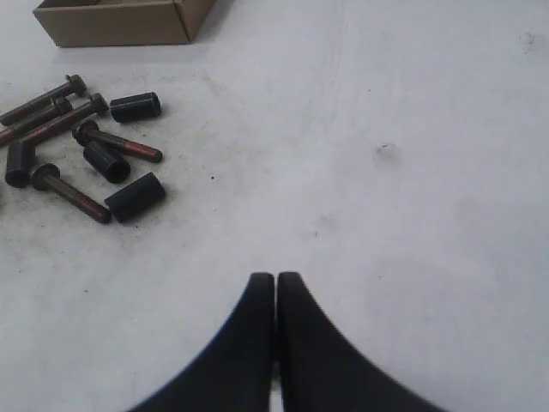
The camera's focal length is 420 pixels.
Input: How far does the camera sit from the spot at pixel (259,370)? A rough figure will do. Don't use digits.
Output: seven centimetres
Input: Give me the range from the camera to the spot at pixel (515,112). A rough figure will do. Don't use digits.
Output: twenty-seven centimetres
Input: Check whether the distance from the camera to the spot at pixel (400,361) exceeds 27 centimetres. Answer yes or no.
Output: no
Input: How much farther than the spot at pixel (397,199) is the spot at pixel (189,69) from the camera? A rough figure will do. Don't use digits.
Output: twelve centimetres
